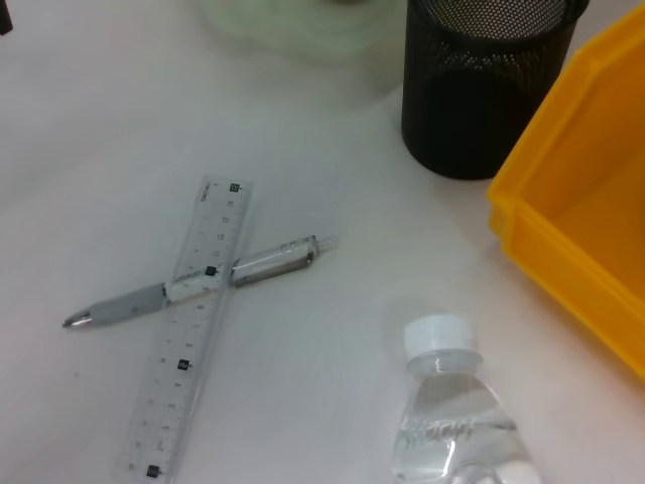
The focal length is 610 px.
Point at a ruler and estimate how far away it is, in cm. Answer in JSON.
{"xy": [179, 357], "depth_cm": 31.2}
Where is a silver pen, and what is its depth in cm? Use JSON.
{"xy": [294, 256], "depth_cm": 32.7}
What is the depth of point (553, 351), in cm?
30.0
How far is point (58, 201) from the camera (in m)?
0.367
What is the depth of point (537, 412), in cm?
28.7
